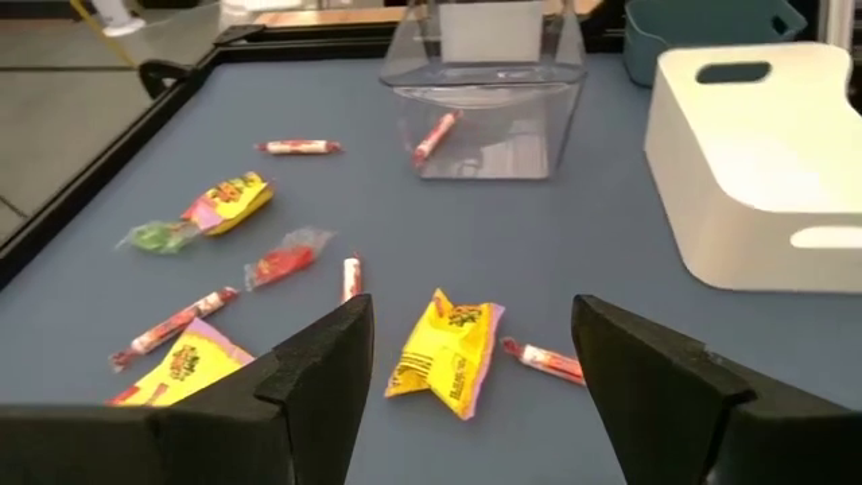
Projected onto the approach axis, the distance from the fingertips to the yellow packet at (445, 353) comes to 0.124 metres.
